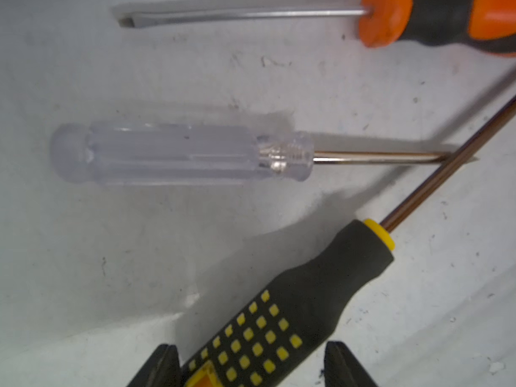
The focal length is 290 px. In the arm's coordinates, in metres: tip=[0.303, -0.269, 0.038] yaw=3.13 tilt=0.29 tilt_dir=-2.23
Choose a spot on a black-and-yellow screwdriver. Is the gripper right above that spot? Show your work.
Black-and-yellow screwdriver: at (287, 319)
Going straight down, the gripper lands at: (244, 353)
Gap right in the picture: about 0.013 m
Gap up in the picture: about 0.015 m
Picture right, in the arm's axes = (cos(yaw), sin(yaw)) = (cos(3.13), sin(3.13)) = (-1.000, 0.012)
Picture up, in the arm's axes = (-sin(yaw), cos(yaw)) = (-0.012, -1.000)
Move = gap right * picture right + gap up * picture up = 0.013 * (-1.000, 0.012) + 0.015 * (-0.012, -1.000) = (-0.013, -0.015) m
Target = tip + move = (0.303, -0.269) + (-0.013, -0.015) = (0.290, -0.284) m
Length of the move = sqrt((-0.013)^2 + (-0.015)^2) = 0.01985 m
Lined up (within 0.02 m)? 0.01985 < 0.02, so yes
